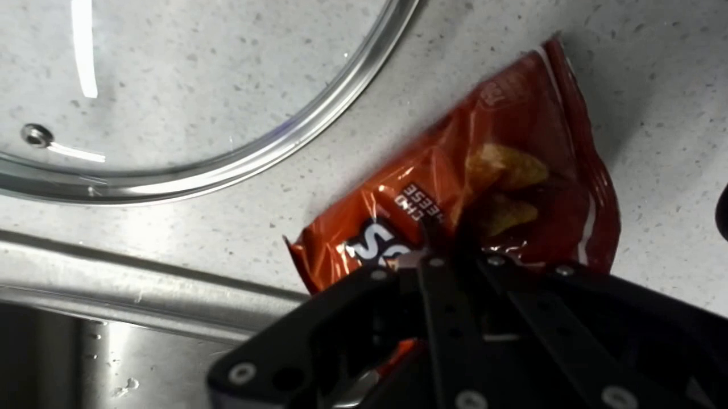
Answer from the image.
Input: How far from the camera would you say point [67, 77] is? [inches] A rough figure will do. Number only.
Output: 7
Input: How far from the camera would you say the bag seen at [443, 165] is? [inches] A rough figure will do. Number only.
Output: 6
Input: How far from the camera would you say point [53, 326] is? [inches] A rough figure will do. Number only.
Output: 14
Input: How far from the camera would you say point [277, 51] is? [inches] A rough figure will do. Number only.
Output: 7
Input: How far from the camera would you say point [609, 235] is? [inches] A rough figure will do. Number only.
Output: 6
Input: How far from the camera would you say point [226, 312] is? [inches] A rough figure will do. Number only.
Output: 9
